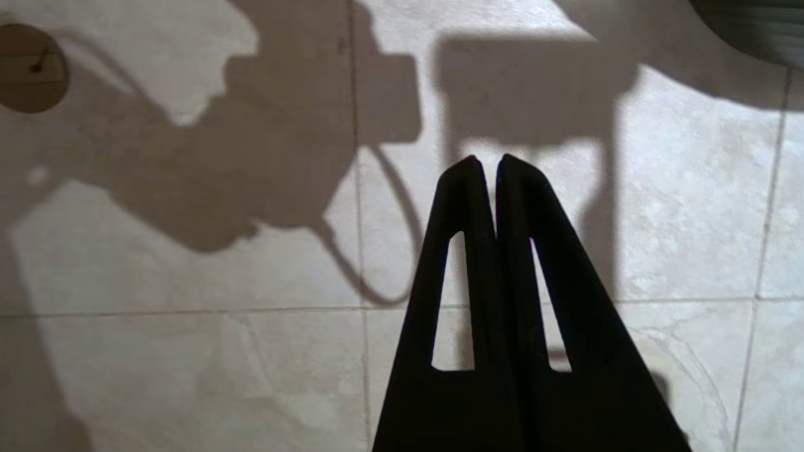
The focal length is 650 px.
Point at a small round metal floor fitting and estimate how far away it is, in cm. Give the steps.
Pixel: (24, 76)
Edge pixels: (23, 24), (23, 112)
Size in pixels = 112 − 24 = 88 px
Real size ≈ 5.9 cm
Depth = focal length × real size ÷ size in pixels = 650 × 5.9 ÷ 88 = 43.6 cm
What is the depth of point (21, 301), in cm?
48.3
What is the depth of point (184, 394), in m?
0.509
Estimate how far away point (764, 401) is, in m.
0.522
